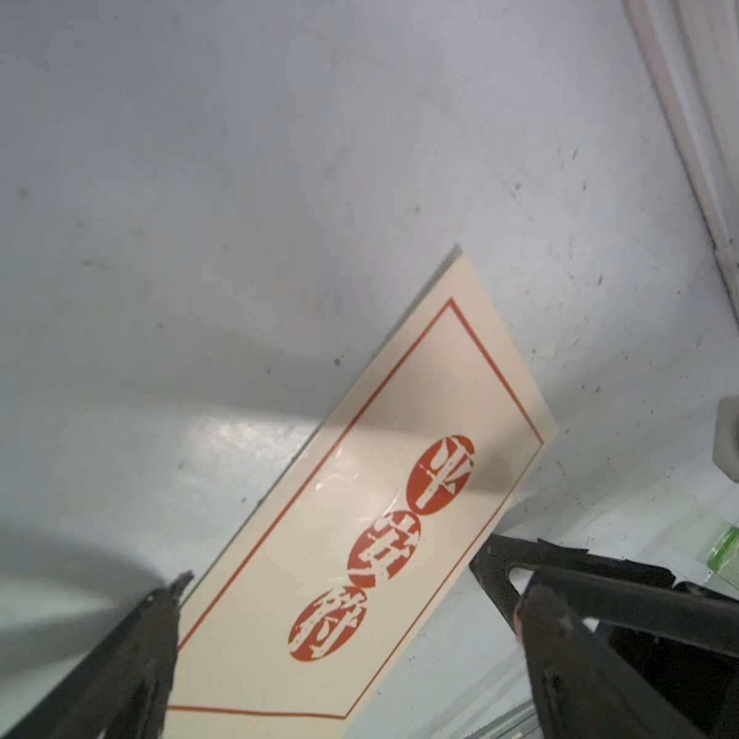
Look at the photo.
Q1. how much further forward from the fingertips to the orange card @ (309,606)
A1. Around 2.0 cm.

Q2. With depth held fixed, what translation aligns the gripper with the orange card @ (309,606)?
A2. 0.7 cm left, then 2.9 cm down.

